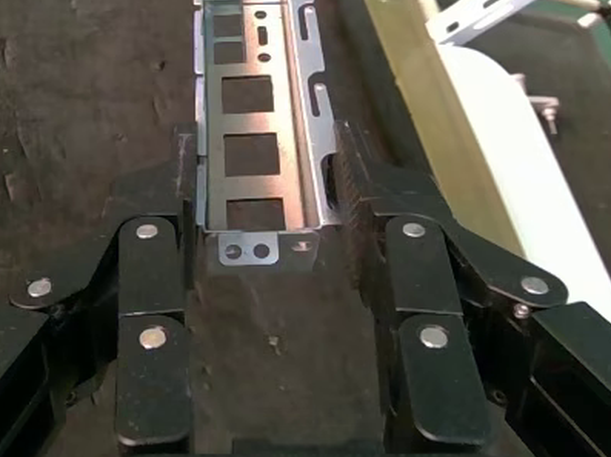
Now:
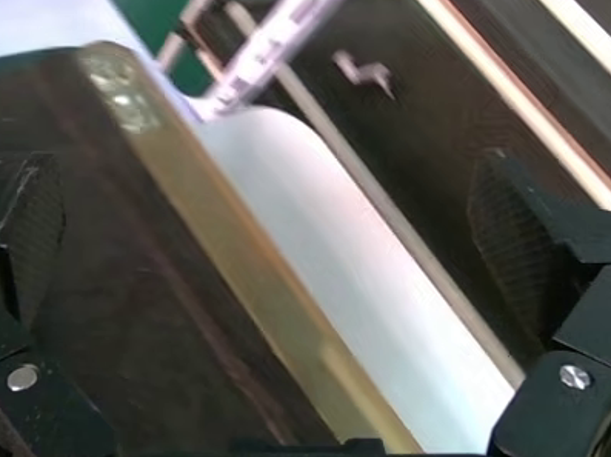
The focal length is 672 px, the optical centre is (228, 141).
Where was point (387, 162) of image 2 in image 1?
hidden
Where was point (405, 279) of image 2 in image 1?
[588, 276]
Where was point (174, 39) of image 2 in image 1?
hidden
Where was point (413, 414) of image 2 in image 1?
hidden
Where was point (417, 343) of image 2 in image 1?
hidden
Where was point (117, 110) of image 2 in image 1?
out of view
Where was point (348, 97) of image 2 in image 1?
hidden
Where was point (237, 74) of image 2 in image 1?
[457, 13]
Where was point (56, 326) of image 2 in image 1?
hidden
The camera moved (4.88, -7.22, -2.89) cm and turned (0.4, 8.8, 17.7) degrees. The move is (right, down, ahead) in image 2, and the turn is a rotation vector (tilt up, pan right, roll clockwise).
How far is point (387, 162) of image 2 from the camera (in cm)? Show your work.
Same point in image 1: hidden, so can't triangulate
Depth by eye ≈ 118.5 cm
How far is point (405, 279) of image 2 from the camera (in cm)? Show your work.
Same point in image 1: (588, 276)
Lens distortion: small
Corrected for the turn = (588, 276) rotated by (-0.4, -8.8, -17.7) degrees = (488, 178)
Shift in y = 178 - 279 = -101 px
Pixels from centre = 178 - 141 = 37 px
Depth = (focal length × move down - pixels from centre × move ahead) / shift = (672 × (-7.22) - 37 × (-2.89)) / (-101) = (-4851.84 - (-106.93)) / (-101) = -4744.91 / (-101) = 47.0 cm
